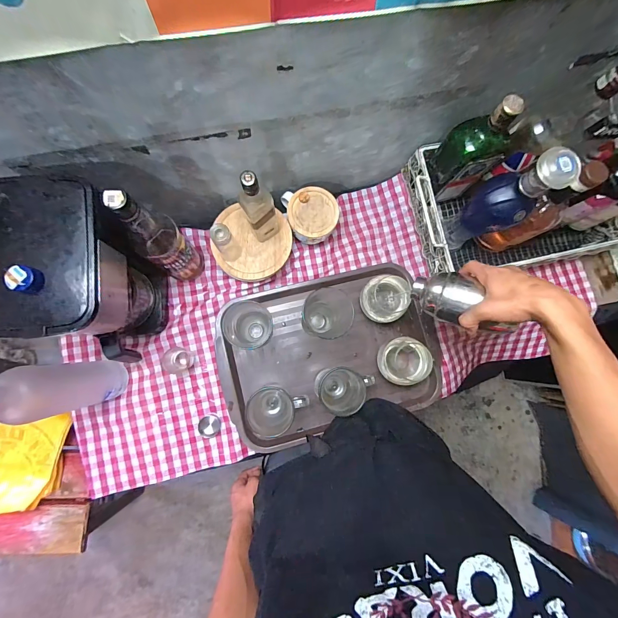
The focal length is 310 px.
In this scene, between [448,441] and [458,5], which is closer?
[458,5]

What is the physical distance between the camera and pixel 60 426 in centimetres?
76.6

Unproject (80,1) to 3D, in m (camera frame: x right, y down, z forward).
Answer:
(-0.189, -0.254, 0.259)

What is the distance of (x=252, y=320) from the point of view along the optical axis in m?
0.623

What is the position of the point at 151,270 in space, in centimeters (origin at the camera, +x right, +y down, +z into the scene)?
(-29.4, -7.3, 58.6)

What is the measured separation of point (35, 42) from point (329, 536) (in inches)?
21.48

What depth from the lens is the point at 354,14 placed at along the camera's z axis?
12.58 inches

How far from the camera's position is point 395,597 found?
9.75 inches

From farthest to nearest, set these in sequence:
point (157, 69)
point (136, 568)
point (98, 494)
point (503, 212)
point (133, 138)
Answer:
point (136, 568) → point (98, 494) → point (503, 212) → point (133, 138) → point (157, 69)

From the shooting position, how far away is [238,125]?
431 mm

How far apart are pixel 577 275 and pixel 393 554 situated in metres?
0.670

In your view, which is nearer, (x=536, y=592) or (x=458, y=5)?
(x=536, y=592)

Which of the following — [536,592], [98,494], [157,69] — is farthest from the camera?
[98,494]

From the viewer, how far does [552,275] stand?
25.50 inches

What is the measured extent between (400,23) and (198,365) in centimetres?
59.5

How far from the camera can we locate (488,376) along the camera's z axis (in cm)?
133.6

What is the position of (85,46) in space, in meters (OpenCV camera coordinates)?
(-0.207, -0.242, 0.290)

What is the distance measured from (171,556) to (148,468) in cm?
92.2

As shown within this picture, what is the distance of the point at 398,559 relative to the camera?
0.943 ft

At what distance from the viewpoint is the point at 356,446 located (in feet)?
1.460

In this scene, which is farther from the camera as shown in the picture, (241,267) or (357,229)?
(357,229)

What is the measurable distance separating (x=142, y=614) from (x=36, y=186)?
1.521 meters

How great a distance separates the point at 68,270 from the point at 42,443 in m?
0.638
